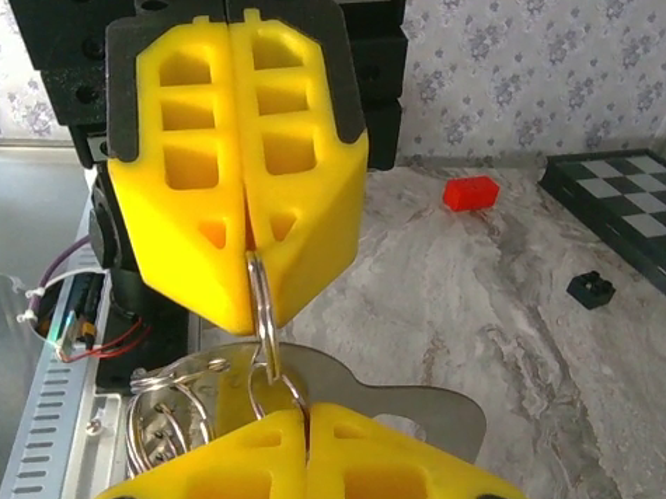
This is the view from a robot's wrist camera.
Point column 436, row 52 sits 72.8 centimetres from the camera.
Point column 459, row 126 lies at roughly 80.9 centimetres from the camera.
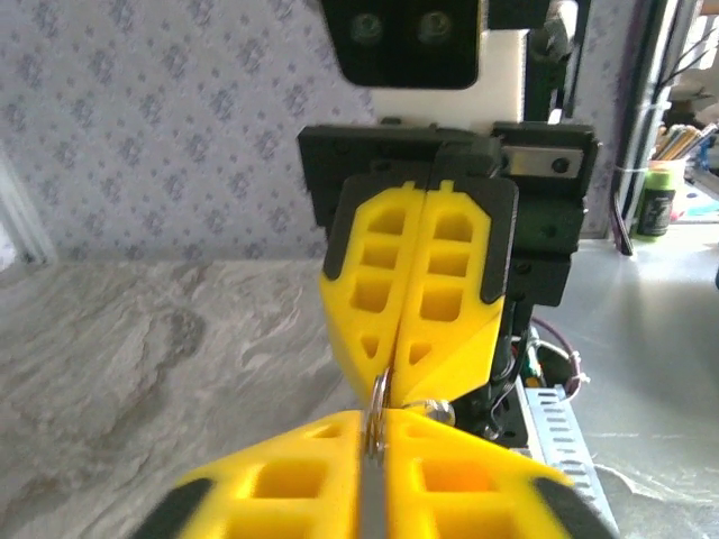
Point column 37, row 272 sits 72.1 centimetres from the camera.
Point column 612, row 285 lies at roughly 59.3 centimetres from the camera.
